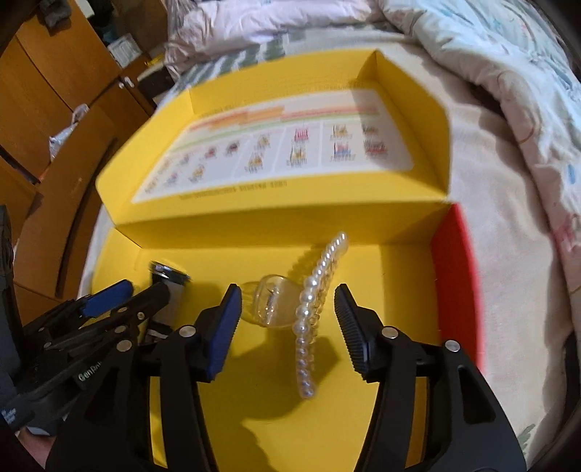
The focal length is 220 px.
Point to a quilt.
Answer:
(508, 109)

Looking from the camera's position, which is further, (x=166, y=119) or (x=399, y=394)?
(x=166, y=119)

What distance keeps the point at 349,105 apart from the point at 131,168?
266 millimetres

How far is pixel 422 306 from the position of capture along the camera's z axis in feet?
0.43

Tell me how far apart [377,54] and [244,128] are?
0.21 meters

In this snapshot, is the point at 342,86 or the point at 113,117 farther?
the point at 113,117

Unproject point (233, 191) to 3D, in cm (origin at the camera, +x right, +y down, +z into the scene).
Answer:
(-4.1, -3.2, 16.5)

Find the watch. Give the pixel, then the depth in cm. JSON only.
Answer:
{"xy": [169, 278], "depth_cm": 16.3}

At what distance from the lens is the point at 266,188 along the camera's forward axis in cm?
15.6

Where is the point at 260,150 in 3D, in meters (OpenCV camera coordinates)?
(-0.023, -0.074, 0.189)

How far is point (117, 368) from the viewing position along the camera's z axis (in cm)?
4.9

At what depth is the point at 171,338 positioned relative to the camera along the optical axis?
0.07m

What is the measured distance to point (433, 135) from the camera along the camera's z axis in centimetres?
11.7

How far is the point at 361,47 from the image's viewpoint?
323 mm

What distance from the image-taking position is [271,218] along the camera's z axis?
15.4 cm

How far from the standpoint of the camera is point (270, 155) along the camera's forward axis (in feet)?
0.59

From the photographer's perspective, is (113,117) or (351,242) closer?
(351,242)

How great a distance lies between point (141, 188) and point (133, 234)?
5.7 centimetres

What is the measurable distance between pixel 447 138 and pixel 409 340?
109 millimetres
